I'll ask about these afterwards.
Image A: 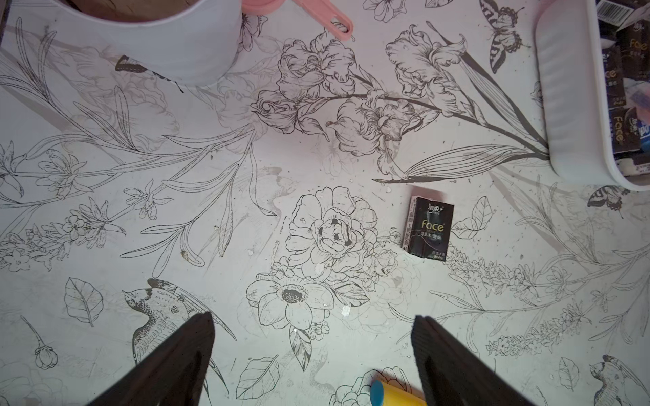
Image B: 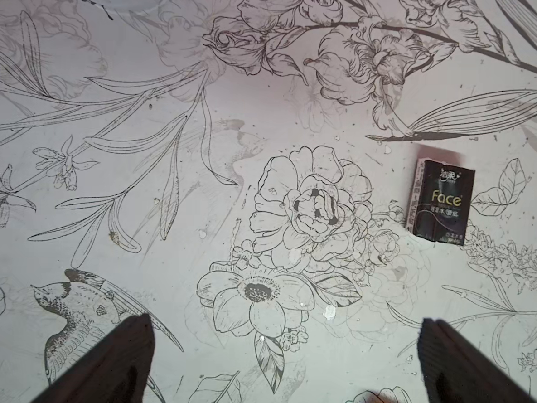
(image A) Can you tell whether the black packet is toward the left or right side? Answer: right
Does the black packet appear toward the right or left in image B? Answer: right
